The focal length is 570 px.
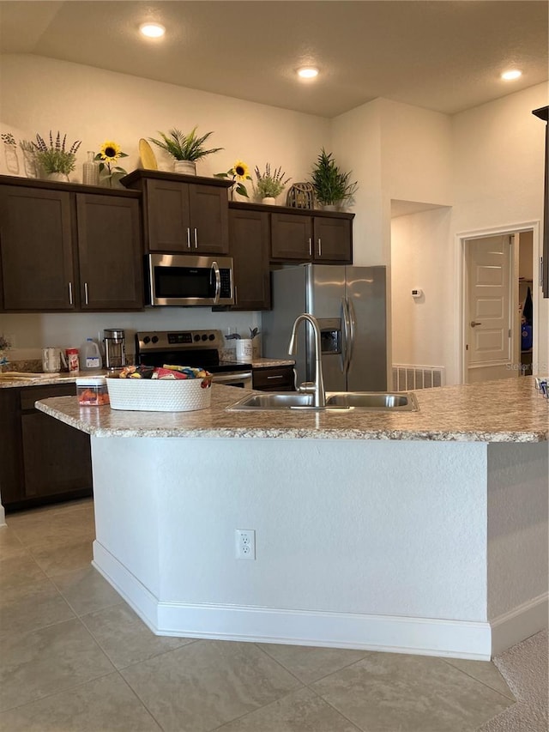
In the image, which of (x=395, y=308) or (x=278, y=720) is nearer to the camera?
(x=278, y=720)

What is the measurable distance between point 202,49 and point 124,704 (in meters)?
3.96

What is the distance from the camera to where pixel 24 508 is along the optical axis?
3773 mm

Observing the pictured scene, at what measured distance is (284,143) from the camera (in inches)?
209

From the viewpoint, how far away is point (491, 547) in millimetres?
1987

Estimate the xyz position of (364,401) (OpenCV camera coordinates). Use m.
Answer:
(0.41, 0.16, 2.59)

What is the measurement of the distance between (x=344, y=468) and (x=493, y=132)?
14.3 ft

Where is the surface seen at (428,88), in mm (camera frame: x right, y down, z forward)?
(1307, -2352, 4852)

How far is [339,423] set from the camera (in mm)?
1901

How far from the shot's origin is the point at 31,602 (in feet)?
8.31

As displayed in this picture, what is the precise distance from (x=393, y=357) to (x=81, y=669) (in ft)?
15.7

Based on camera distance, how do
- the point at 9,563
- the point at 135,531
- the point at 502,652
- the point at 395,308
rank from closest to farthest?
the point at 502,652 → the point at 135,531 → the point at 9,563 → the point at 395,308

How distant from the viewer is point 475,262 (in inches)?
223

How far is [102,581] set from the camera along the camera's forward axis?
2707mm

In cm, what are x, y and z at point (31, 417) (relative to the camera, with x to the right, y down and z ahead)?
(-157, 33, 369)

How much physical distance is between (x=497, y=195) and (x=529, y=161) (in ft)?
1.23

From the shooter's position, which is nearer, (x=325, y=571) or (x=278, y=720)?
(x=278, y=720)

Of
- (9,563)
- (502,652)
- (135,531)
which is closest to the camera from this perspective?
(502,652)

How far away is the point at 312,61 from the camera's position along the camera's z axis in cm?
423

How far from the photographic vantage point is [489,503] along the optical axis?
1961 mm

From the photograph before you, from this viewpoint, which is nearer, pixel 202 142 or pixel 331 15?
pixel 331 15

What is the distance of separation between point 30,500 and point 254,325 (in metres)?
2.39

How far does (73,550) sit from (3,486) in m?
0.85
